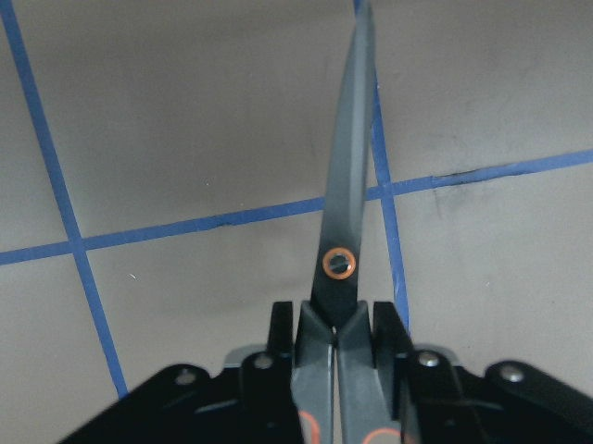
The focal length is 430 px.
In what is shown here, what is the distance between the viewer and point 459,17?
1.033ft

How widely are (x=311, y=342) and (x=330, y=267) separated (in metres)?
0.025

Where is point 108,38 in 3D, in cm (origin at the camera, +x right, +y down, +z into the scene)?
(-13.5, -12.9, 30.1)

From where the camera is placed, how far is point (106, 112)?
12.12 inches

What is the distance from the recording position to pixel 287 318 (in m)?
0.134

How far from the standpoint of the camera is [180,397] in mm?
95

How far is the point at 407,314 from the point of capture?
1.131ft

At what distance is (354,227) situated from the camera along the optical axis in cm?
14.1

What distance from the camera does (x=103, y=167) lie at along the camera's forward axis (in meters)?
0.314

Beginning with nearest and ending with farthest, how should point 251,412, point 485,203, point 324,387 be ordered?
point 251,412 → point 324,387 → point 485,203

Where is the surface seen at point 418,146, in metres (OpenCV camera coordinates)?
(0.089, -0.057, 0.325)

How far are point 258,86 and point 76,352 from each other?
0.257m

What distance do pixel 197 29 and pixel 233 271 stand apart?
0.179 metres

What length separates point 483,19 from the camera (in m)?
0.316

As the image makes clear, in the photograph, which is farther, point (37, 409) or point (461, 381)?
point (37, 409)

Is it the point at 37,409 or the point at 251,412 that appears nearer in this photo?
the point at 251,412

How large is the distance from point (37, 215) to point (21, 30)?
0.439ft

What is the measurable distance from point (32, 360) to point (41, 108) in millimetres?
201

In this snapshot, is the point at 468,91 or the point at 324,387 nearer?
the point at 324,387

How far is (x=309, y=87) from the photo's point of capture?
1.032ft

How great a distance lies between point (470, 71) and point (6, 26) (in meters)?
0.339

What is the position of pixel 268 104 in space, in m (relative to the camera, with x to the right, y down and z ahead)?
(-0.024, -0.085, 0.313)

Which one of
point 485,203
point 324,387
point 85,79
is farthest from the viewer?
point 485,203
